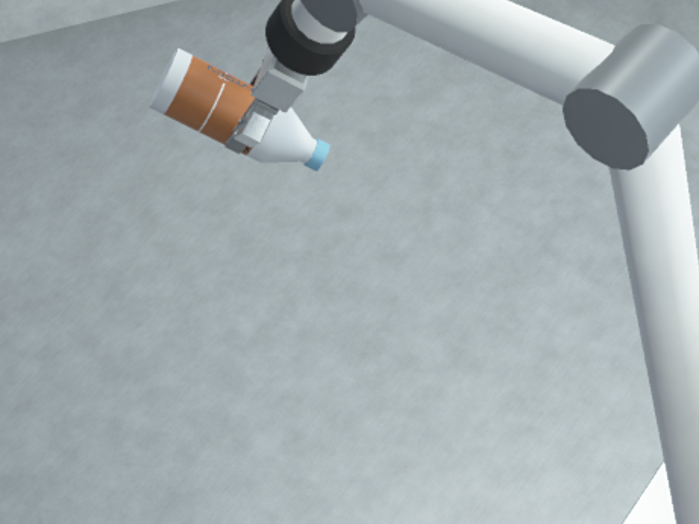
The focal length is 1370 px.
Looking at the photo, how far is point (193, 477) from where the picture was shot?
2504mm

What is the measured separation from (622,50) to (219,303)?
189.6 centimetres

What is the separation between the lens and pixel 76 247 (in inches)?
113.71

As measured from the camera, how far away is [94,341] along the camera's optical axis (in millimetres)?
2727

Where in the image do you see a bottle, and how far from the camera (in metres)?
(223,109), 1.306 metres

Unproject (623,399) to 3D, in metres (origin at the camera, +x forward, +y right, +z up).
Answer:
(2.502, 0.505, -0.253)

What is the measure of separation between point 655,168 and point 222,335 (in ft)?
5.996

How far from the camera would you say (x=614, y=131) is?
91.3 centimetres

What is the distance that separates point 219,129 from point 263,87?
0.111 meters

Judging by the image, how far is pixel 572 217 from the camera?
9.140 feet

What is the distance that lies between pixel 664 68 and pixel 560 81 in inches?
2.98

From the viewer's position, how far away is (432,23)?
1.034m

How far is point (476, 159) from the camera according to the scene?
2.915 metres

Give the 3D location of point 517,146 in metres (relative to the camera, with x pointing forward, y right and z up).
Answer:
(2.926, 0.360, 0.248)

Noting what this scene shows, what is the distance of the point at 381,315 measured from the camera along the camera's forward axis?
2686 mm
